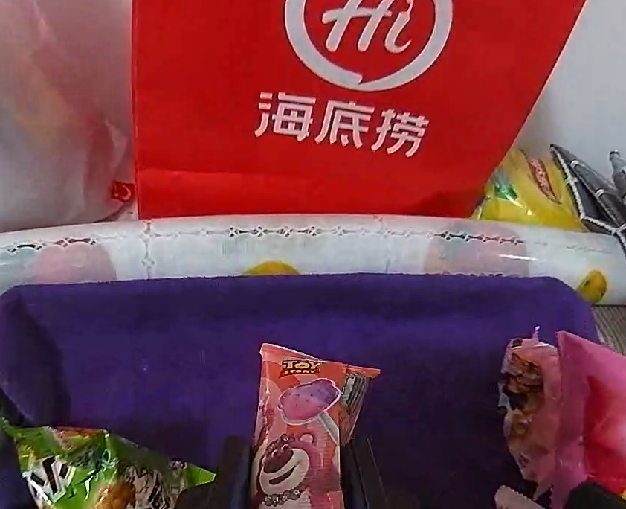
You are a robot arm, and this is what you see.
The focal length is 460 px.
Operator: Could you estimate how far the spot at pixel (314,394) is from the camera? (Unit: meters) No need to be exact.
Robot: Estimated at 0.12m.
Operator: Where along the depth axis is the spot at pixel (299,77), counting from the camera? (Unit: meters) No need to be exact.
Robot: Depth: 0.23m.
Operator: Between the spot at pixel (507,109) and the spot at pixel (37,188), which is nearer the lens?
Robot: The spot at pixel (37,188) is nearer the lens.
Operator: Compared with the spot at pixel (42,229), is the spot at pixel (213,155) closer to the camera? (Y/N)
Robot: N
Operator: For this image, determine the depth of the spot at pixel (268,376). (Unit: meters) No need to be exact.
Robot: 0.13m from the camera.
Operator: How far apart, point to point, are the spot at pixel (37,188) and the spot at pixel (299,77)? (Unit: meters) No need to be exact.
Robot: The distance is about 0.15m.
